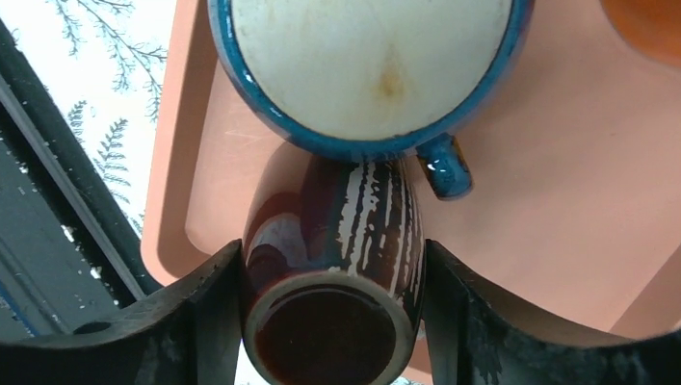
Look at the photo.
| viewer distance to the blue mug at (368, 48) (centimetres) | 9.7 |
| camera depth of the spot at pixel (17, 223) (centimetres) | 21.7 |
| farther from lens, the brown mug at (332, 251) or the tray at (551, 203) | tray |
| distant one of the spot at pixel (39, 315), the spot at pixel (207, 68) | spot at pixel (39, 315) |
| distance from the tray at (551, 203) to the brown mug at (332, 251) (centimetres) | 12.0 |
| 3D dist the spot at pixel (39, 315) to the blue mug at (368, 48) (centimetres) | 25.5 |
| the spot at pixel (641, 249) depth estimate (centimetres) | 18.2 |
